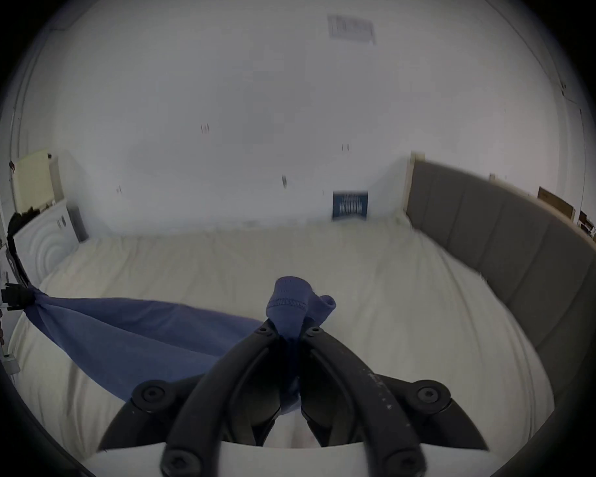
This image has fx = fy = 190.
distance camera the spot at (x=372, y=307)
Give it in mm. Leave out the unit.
364
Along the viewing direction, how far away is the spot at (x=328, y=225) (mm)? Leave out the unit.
778
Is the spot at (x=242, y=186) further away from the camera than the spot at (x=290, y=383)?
Yes.
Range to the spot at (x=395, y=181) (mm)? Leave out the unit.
816
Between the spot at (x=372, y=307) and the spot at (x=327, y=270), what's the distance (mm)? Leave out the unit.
165
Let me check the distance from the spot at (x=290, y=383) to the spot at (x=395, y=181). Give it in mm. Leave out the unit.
953
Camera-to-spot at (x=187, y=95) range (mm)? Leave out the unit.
557
